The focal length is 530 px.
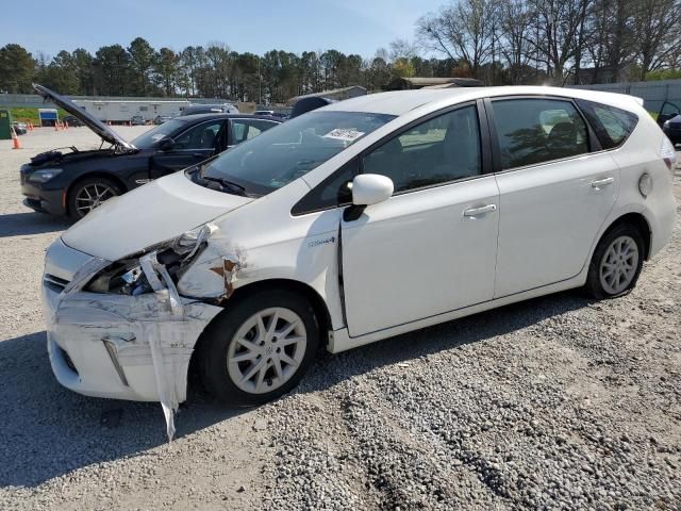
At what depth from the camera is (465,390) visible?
308 cm

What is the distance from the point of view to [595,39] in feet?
208

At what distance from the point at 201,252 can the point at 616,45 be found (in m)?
71.1

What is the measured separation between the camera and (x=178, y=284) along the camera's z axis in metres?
2.62

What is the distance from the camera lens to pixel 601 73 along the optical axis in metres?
65.1

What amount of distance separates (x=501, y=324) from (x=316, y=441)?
1.90 metres

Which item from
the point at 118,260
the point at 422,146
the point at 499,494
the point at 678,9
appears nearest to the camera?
the point at 499,494

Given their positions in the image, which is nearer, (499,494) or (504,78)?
(499,494)

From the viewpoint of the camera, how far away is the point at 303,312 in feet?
9.66

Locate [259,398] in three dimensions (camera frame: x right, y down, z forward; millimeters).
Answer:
(-450, 791, 2936)

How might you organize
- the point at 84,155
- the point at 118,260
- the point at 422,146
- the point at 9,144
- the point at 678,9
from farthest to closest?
1. the point at 678,9
2. the point at 9,144
3. the point at 84,155
4. the point at 422,146
5. the point at 118,260

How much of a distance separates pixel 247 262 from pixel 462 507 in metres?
1.49

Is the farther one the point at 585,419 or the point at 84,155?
the point at 84,155

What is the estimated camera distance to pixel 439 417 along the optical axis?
9.24ft

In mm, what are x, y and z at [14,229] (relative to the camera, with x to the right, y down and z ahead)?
(-4588, -367, 7469)

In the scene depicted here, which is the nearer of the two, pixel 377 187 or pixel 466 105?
pixel 377 187

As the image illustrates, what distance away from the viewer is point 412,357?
3.49 m

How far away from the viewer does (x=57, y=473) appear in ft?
8.12

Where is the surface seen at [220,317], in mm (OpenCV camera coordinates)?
(-611, 318, 2709)

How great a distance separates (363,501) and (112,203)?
100.0 inches

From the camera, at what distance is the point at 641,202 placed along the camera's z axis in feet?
13.6

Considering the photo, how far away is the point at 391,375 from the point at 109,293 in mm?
1680

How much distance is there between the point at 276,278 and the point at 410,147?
1209 millimetres
